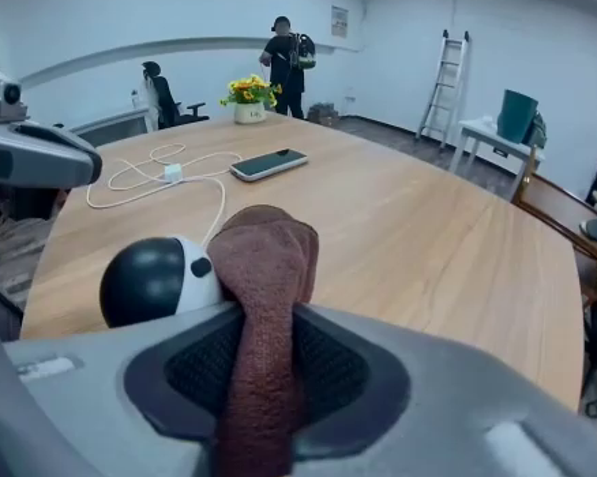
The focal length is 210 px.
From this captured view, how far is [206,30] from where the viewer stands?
1.574 meters

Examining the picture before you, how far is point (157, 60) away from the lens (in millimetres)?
1523

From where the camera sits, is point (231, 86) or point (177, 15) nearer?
point (231, 86)

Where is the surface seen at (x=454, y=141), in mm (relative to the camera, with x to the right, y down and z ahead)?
(2584, -1439, 2717)

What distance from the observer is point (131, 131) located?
5.551 feet

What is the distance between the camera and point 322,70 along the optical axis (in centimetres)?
285.3

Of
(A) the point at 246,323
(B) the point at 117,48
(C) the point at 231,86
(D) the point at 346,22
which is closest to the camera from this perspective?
(A) the point at 246,323

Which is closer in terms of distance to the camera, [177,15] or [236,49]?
[177,15]

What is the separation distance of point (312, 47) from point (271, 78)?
626 millimetres

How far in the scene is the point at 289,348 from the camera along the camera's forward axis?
0.097 metres

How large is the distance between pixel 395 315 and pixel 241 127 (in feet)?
2.367

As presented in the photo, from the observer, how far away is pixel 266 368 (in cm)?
9.1

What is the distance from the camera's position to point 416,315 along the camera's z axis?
189 mm

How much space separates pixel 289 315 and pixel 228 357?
0.035m

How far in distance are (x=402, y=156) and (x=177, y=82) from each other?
283.4cm

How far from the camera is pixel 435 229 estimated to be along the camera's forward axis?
283mm

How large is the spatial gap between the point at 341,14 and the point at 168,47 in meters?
2.989

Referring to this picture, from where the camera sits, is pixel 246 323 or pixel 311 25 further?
pixel 311 25

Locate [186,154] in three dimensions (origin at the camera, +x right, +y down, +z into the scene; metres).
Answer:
(-0.287, -0.209, 0.446)

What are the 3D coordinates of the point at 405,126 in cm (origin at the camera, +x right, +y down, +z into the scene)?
(200.5, -194.2, 320.3)

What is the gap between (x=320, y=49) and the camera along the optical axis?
8.451 feet

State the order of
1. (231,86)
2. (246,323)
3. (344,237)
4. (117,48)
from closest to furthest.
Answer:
(246,323) < (344,237) < (231,86) < (117,48)

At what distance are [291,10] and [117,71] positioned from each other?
2595mm
